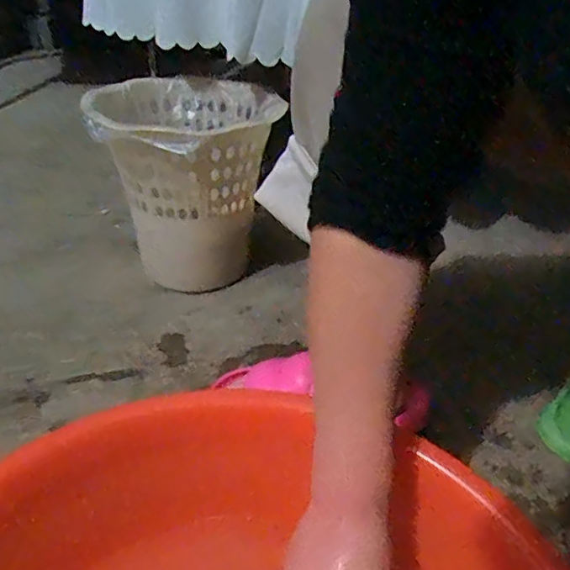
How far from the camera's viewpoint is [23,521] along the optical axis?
15.41 inches

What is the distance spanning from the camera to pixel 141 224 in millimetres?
794

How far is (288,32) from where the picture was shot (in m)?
0.69

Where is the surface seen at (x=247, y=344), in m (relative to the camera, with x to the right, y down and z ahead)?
(-0.053, 0.083, 0.740)

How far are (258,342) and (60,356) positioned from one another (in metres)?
0.26

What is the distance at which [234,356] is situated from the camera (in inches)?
28.52

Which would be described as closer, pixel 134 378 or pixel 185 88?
pixel 134 378

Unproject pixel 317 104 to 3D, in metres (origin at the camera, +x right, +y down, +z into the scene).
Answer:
(0.029, -0.162, 0.472)

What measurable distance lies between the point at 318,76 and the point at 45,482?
396 millimetres

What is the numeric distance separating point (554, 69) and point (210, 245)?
0.56 metres

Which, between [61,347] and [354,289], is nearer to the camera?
[354,289]

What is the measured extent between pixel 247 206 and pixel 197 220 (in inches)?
3.20

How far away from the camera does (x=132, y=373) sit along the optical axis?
0.69 meters

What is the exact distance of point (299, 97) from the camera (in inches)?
18.27

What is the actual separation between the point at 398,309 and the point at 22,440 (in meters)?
0.46

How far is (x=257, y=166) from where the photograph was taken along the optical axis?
2.488 ft

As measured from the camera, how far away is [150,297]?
2.590ft

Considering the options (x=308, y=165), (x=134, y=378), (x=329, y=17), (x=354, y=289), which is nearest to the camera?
(x=354, y=289)

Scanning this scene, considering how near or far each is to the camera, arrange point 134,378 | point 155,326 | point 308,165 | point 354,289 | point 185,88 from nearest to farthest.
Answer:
point 354,289 < point 308,165 < point 134,378 < point 155,326 < point 185,88

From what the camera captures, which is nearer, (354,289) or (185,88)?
(354,289)

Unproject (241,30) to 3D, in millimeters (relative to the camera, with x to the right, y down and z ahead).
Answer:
(-59, -348, 719)

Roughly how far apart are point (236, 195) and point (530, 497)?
1.721 feet

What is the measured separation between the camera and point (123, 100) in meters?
0.81
